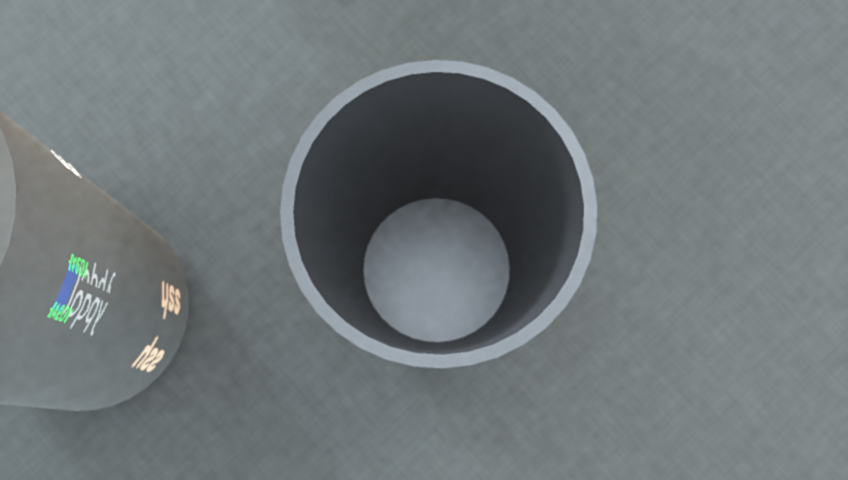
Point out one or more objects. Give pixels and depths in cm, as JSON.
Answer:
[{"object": "cup", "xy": [438, 214], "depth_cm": 30.2}]

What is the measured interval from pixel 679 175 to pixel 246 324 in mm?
145

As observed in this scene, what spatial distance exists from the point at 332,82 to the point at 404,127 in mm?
70

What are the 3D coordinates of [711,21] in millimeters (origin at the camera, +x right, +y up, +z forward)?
(95, 72, 319)

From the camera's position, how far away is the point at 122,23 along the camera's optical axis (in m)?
0.321

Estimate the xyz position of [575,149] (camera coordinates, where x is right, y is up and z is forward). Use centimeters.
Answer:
(3.5, 2.1, 22.5)

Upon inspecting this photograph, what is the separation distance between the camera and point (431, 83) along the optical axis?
23.4cm

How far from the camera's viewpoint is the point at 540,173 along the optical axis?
0.247 m

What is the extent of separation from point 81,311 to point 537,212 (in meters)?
0.119

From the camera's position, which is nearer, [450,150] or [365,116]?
[365,116]

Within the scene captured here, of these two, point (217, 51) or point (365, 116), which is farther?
point (217, 51)

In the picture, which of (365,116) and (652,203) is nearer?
(365,116)

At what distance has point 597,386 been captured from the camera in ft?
0.967

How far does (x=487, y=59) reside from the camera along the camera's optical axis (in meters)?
0.317

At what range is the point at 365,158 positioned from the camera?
0.258 m

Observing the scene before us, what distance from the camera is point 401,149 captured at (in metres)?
0.265

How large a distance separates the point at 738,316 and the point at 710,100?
2.79 inches

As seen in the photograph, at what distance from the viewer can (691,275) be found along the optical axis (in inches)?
11.88
